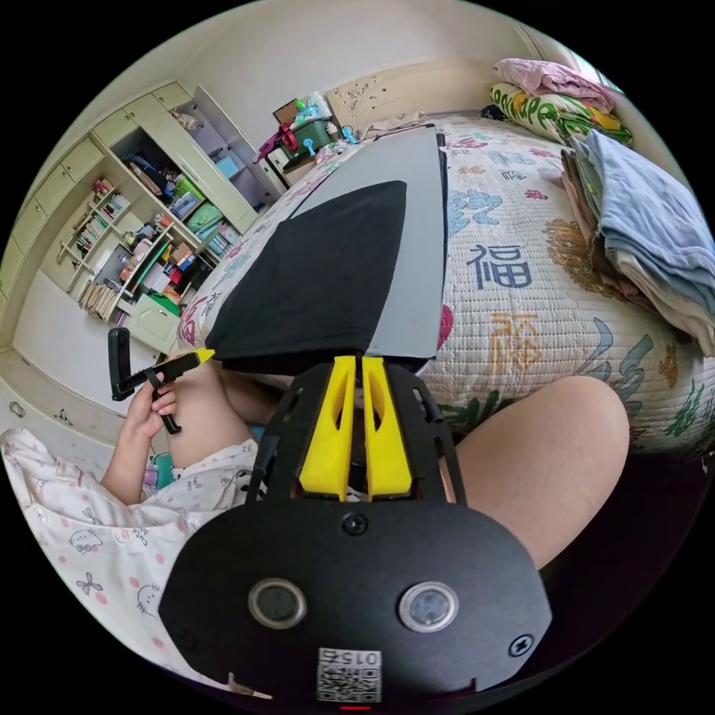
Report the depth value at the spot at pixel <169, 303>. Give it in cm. ~191.7 cm
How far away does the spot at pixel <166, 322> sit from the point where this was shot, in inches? ~71.5 in
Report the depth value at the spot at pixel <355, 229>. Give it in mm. ~334 mm
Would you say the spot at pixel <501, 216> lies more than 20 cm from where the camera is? Yes
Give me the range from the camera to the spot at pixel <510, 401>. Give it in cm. ~23.1 cm
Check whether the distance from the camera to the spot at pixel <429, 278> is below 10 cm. No
